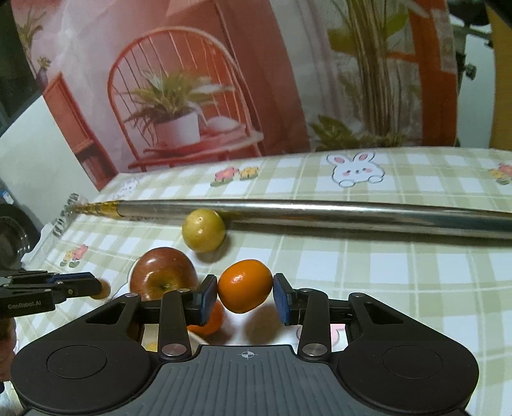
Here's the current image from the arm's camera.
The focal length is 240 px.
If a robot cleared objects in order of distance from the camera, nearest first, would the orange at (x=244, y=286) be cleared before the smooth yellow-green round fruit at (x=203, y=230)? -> yes
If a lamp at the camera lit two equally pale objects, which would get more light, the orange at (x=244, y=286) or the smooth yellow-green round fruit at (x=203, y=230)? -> the orange
